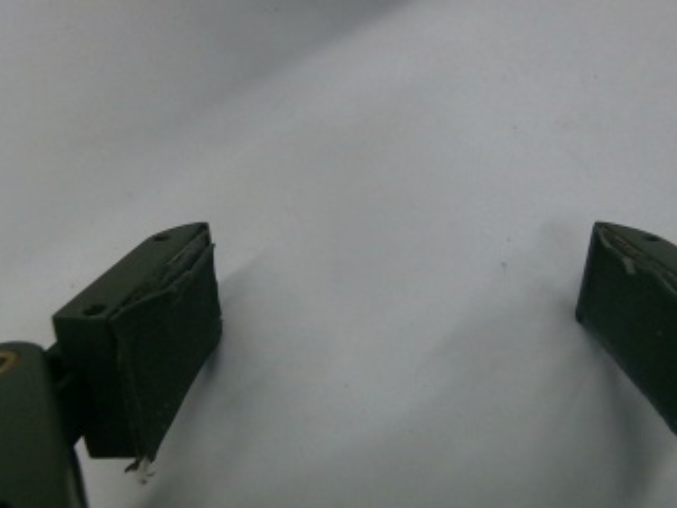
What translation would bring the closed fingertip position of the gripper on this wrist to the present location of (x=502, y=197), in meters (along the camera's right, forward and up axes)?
(0.024, 0.001, 0.022)

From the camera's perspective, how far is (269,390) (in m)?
0.097

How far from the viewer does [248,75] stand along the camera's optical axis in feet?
0.451

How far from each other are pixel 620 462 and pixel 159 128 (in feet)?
0.448

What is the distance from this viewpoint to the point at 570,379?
93 mm

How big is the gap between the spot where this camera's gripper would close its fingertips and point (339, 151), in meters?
0.040

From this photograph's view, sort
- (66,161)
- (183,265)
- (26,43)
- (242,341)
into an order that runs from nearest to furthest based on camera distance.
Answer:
(183,265)
(242,341)
(66,161)
(26,43)

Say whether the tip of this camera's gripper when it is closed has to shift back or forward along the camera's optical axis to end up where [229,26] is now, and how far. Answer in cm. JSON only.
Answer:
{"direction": "forward", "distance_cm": 3.5}

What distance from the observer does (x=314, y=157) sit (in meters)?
0.123

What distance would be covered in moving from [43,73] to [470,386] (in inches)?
5.88

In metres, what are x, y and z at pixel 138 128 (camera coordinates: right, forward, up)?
(-0.055, 0.131, 0.035)

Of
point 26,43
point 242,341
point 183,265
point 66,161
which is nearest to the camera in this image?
point 183,265

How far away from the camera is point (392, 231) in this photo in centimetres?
11.1

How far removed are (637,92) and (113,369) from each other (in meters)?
0.147

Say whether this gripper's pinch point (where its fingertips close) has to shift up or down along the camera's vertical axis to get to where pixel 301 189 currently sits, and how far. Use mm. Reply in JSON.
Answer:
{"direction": "up", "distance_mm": 24}

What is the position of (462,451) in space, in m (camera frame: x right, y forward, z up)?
(0.024, 0.089, -0.039)

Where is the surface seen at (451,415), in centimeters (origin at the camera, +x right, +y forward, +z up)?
(2.3, 9.2, -3.3)

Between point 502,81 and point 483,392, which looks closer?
point 483,392

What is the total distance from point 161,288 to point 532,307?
76 millimetres

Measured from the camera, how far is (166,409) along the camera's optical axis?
0.244 feet

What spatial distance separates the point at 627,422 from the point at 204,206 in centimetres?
10.7

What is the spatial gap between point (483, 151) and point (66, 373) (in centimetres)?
10.4

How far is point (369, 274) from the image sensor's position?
107 mm

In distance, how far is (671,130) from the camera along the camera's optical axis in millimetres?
120

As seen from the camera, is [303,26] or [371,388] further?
[303,26]

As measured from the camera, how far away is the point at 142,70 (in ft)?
0.461
